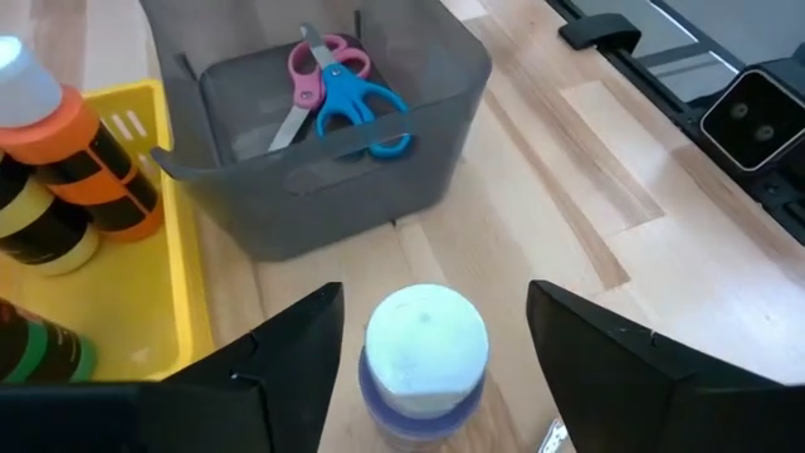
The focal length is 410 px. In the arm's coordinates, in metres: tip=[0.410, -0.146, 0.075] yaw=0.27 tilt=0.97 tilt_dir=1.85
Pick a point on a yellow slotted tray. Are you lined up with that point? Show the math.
Yellow slotted tray: pixel (130, 301)
Spot straight below the gripper: (442, 301)
Gap right in the image: about -0.147 m
Gap up in the image: about 0.040 m
Image right, in the arm's axes = (cos(yaw), sin(yaw)) = (cos(0.27), sin(0.27)) = (0.964, 0.267)
Image up, in the arm's axes = (-sin(yaw), cos(yaw)) = (-0.267, 0.964)
Move = gap right * image right + gap up * image up = -0.147 * (0.964, 0.267) + 0.040 * (-0.267, 0.964) = (-0.152, -0.001) m
New position = tip + move = (0.410, -0.146) + (-0.152, -0.001) = (0.258, -0.147) m
Distance to move = sqrt((-0.152)^2 + (-0.001)^2) = 0.152 m
Lined up (within 0.02 m)? 0.152 >= 0.02, so no
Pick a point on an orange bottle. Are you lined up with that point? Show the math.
Orange bottle: pixel (57, 137)
Spot straight below the gripper: (442, 301)
Gap right in the image: about -0.144 m
Gap up in the image: about 0.072 m
Image right, in the arm's axes = (cos(yaw), sin(yaw)) = (cos(0.27), sin(0.27)) = (0.964, 0.267)
Image up, in the arm's axes = (-sin(yaw), cos(yaw)) = (-0.267, 0.964)
Move = gap right * image right + gap up * image up = -0.144 * (0.964, 0.267) + 0.072 * (-0.267, 0.964) = (-0.158, 0.031) m
New position = tip + move = (0.410, -0.146) + (-0.158, 0.031) = (0.252, -0.115) m
Distance to move = sqrt((-0.158)^2 + 0.031^2) = 0.161 m
Lined up (within 0.02 m)? 0.161 >= 0.02, so no
